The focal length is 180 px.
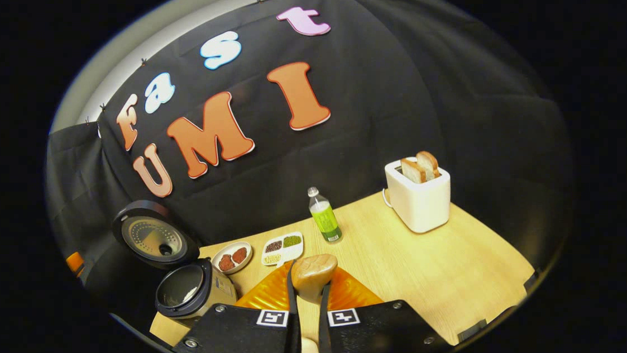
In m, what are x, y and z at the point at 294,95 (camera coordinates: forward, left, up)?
(0.619, 0.070, 0.356)

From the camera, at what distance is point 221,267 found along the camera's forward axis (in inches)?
21.29

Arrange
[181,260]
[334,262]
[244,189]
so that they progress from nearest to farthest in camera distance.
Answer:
[334,262] → [181,260] → [244,189]

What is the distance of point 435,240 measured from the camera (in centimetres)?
33.7

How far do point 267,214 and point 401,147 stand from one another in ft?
2.272

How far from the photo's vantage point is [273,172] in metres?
0.717

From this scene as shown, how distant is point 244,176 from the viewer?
0.717m

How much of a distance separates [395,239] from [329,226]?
0.193 metres

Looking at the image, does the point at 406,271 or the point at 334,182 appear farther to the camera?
the point at 334,182

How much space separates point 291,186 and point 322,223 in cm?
29.5

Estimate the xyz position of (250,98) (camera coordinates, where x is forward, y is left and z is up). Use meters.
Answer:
(0.608, 0.244, 0.354)

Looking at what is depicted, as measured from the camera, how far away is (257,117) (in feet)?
2.093

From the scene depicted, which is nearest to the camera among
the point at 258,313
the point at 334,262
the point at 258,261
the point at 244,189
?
the point at 258,313

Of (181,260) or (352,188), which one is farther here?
(352,188)

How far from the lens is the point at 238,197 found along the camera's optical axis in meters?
0.747

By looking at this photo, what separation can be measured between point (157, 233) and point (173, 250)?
0.077m

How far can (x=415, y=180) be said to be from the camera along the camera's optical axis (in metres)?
0.373

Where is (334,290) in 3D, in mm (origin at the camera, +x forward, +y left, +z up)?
(90, -14, -82)

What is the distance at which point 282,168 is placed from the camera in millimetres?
714

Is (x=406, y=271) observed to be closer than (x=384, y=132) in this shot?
Yes

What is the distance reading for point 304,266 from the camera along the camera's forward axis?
0.104m

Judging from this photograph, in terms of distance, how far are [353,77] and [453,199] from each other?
0.794 metres

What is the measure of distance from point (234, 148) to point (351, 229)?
0.568 meters
